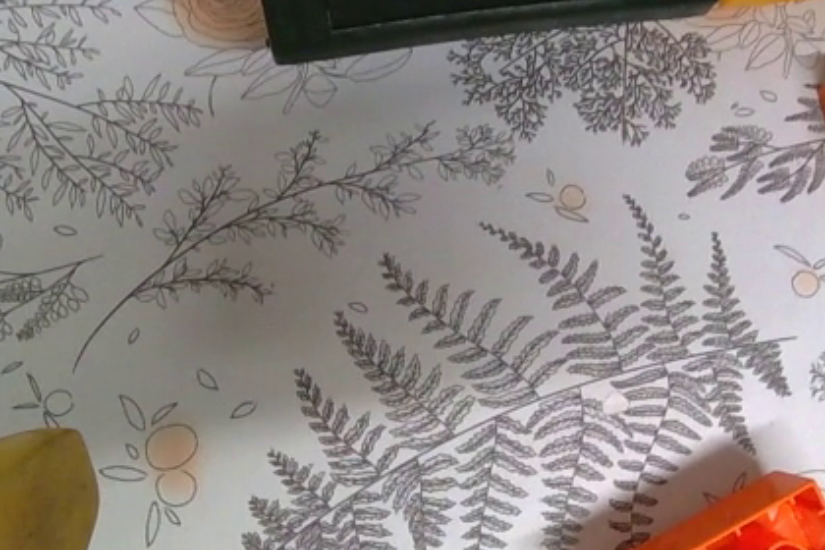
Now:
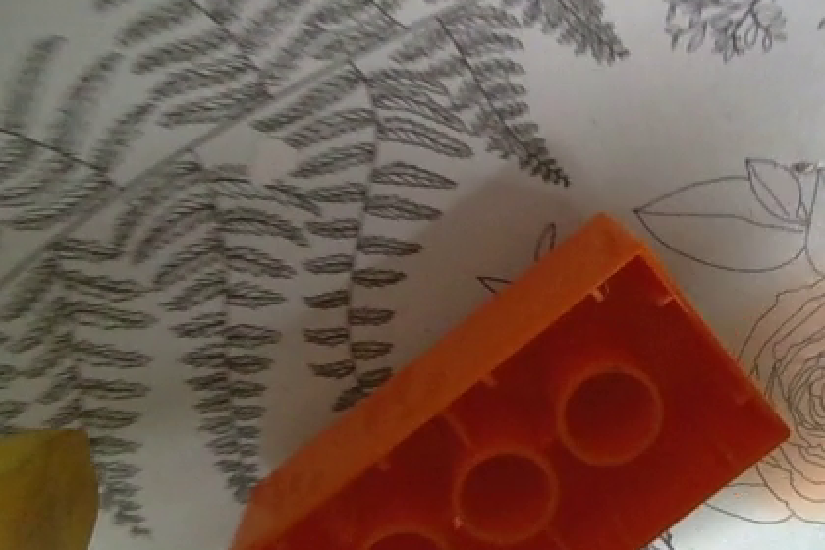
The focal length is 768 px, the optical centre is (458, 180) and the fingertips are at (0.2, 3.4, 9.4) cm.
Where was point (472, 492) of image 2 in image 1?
out of view
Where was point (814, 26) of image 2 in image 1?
out of view
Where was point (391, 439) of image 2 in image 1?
out of view
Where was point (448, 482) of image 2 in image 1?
out of view
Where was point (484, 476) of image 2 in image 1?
out of view
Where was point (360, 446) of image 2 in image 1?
out of view
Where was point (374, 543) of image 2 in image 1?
out of view
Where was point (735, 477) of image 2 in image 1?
out of view
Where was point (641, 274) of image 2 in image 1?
[812, 495]
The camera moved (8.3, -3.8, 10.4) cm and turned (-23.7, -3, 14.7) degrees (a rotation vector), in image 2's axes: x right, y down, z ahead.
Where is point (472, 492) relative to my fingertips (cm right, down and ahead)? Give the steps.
Same point in image 1: out of view, so can't triangulate
Depth by eye: about 9.4 cm
Right of the camera = (x - centre x) * depth / focal length = (472 - 458) * 9.4 / 768 = 0.2 cm
Down from the camera = (y - centre y) * depth / focal length = (492 - 180) * 9.4 / 768 = 3.8 cm
From the fingertips = (right, down, depth) - fingertips = (0.2, 3.8, 9.4) - (0.2, 3.4, 9.4) = (0.0, 0.4, 0.0) cm
Between the fingers? yes
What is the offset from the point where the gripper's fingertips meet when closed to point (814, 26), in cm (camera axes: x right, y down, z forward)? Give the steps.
Same point in image 1: out of view, so can't triangulate
Depth by eye: about 10.7 cm
Right of the camera = (x - centre x) * depth / focal length = (814 - 458) * 10.7 / 768 = 5.0 cm
Down from the camera = (y - centre y) * depth / focal length = (26 - 180) * 10.7 / 768 = -2.1 cm
From the fingertips = (right, down, depth) - fingertips = (5.0, -2.1, 10.7) - (0.2, 3.4, 9.4) = (4.8, -5.5, 1.3) cm
Between the fingers? no
